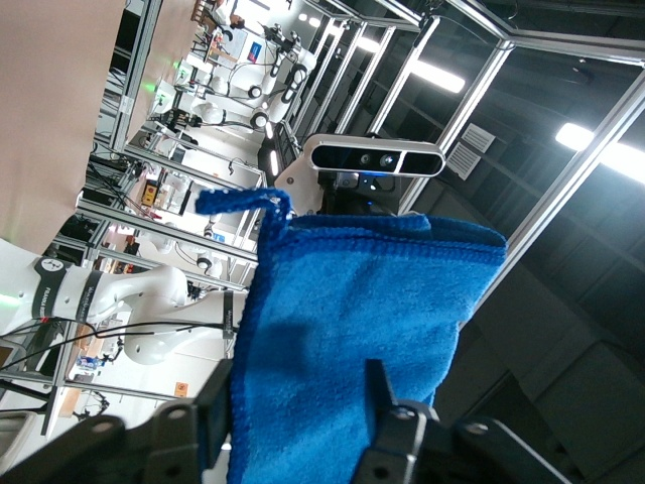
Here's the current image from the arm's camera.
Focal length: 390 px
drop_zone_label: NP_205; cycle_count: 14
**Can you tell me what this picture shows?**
A robot gripper's dark fingers are at a blue cloth, with white robot arms and metal framing in the background.

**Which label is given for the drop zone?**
The drop zone label is NP_205.

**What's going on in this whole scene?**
The view is tilted sideways, with a blue cloth in front of the camera and dark gripper fingers at the bottom edge. Behind it are a camera-like device, white robot arms, and frames made of metal bars. Bright strip lights hang from a dark ceiling on the right.

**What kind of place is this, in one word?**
Lab

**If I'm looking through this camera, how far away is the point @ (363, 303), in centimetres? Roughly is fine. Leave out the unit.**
15

